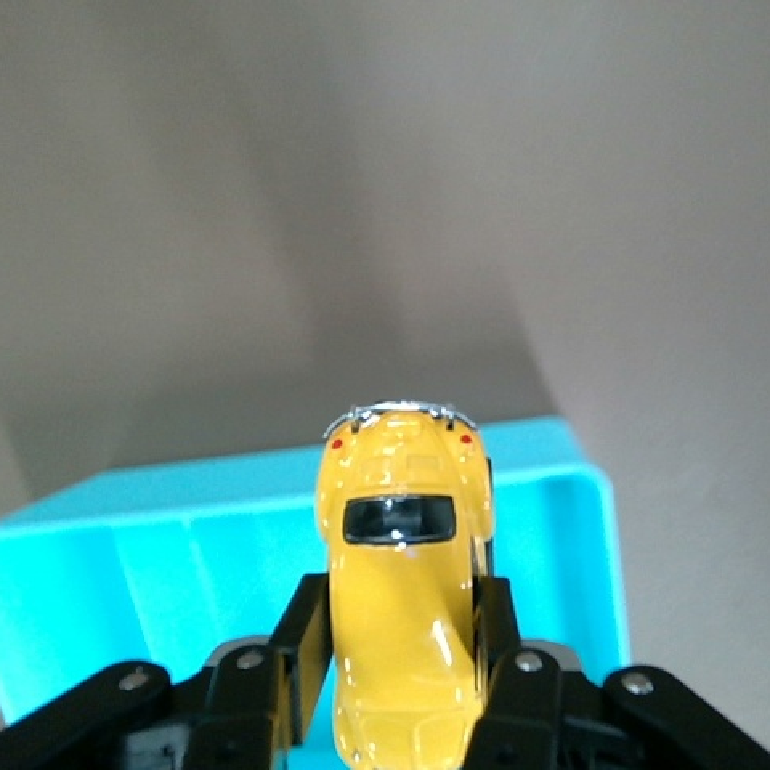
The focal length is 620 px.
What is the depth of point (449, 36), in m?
0.311
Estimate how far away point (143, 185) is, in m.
0.344
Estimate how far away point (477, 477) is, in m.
0.163
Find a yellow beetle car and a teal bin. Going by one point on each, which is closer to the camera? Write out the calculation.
Yellow beetle car: pixel (405, 477), depth ~ 15.4 cm
Teal bin: pixel (159, 562), depth ~ 40.0 cm
Depths: 15.4 < 40.0
Closer: yellow beetle car
